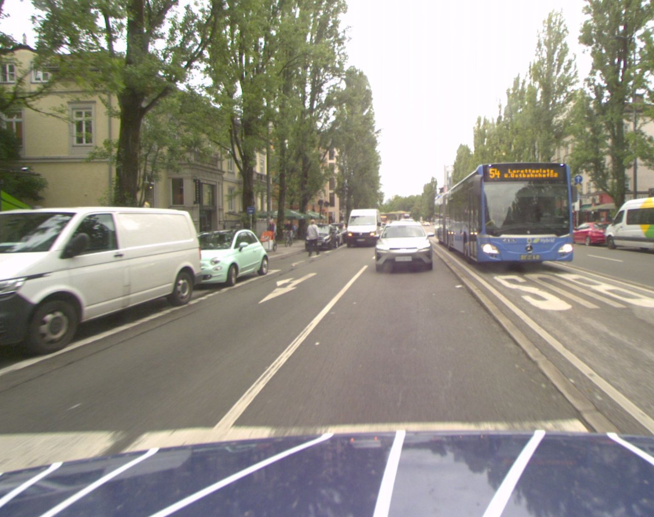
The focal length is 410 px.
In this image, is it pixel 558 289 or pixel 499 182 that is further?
pixel 499 182

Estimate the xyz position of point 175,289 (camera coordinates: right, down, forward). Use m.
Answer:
(-2.80, 0.55, 8.74)

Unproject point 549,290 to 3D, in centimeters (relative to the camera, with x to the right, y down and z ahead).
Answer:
(473, 70, 804)

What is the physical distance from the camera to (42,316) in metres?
6.03

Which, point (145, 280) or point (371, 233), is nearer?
point (145, 280)

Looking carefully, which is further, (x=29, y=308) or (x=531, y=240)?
(x=531, y=240)

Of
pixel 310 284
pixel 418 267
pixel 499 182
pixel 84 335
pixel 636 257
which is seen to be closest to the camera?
pixel 84 335

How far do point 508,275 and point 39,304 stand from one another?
30.6ft

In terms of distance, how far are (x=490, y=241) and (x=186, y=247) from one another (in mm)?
7268

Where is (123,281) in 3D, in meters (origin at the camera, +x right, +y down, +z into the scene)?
(-3.10, 0.32, 7.32)

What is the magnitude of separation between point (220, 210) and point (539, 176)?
2731cm

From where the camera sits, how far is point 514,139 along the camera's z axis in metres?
52.6

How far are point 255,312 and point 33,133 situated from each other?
26.4m

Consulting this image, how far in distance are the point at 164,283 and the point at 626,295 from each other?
889cm

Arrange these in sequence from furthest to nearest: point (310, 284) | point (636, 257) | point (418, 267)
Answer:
point (636, 257) → point (418, 267) → point (310, 284)

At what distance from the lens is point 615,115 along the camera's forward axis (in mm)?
25862

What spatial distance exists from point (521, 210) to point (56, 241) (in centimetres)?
1070

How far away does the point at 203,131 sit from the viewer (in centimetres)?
1555

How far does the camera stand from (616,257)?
15.7 metres

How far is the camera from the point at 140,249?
7.83 m

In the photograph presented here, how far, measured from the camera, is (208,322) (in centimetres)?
794

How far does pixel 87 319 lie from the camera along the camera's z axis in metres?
6.63

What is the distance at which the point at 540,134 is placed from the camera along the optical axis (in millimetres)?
40895
